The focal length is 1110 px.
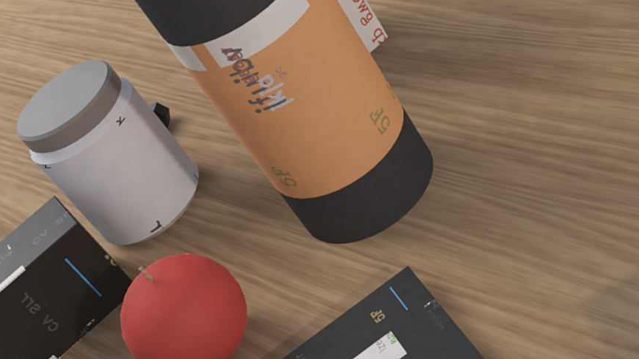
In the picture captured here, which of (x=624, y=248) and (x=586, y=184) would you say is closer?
(x=624, y=248)

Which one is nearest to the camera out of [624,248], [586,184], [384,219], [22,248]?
[624,248]

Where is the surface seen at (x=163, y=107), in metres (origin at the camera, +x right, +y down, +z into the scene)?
(-0.119, -0.055, 0.844)

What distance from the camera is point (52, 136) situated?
2.264 ft

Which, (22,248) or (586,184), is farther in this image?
(22,248)

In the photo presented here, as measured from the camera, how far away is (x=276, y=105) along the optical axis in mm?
574

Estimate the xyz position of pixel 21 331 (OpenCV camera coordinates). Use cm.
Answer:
(-18.4, 9.4, 68.4)

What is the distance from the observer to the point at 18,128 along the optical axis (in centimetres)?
71.7

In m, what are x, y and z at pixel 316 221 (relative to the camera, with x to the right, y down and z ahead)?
(-0.002, 0.024, 0.636)

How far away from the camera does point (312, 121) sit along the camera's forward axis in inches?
22.94

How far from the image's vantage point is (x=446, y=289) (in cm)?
57.3

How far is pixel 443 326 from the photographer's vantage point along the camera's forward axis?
53.9cm

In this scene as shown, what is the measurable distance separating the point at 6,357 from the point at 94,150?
13.9 cm

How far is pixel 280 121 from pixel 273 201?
5.26 inches

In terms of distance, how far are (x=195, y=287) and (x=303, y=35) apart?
0.14m

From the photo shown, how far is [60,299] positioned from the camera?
2.262 feet

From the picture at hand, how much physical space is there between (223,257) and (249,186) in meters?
0.06

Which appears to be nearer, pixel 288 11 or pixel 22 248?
pixel 288 11

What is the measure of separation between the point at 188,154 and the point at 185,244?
0.332 feet

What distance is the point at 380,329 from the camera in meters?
0.56

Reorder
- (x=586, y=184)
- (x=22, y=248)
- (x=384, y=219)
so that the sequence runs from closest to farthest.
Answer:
(x=586, y=184) → (x=384, y=219) → (x=22, y=248)

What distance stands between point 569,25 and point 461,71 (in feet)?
0.24

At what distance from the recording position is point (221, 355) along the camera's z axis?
59.4cm
